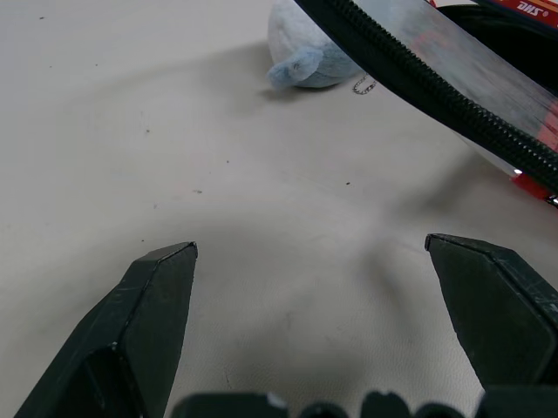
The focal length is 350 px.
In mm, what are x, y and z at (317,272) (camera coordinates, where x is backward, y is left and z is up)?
(-132, -15, -24)

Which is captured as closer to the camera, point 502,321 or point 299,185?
point 502,321

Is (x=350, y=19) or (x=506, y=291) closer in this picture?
(x=506, y=291)

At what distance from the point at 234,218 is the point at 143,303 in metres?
0.080

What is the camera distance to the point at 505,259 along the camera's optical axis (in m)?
0.075

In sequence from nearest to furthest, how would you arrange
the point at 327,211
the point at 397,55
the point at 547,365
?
the point at 547,365, the point at 397,55, the point at 327,211

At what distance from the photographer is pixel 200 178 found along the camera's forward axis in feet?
0.523

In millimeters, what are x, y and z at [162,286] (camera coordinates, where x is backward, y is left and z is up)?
(-76, 26, -17)

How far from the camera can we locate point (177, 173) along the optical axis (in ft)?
0.527

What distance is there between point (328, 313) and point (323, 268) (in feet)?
0.060

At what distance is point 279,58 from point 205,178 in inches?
3.30

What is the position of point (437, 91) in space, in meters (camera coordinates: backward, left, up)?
(-0.092, -0.042, 0.032)

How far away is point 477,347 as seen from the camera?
0.079 m

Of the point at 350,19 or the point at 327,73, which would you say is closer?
the point at 350,19

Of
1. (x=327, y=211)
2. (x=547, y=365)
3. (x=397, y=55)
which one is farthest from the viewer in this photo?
(x=327, y=211)

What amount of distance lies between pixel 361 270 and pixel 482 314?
0.191ft

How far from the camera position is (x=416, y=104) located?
97 mm

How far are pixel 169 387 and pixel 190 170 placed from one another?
10.6 centimetres

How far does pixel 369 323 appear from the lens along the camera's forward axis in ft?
0.394

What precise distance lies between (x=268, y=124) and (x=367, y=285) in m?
0.104

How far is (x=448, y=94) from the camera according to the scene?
0.091 m

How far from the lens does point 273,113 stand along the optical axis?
0.196 meters

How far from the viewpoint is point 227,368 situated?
0.107 meters
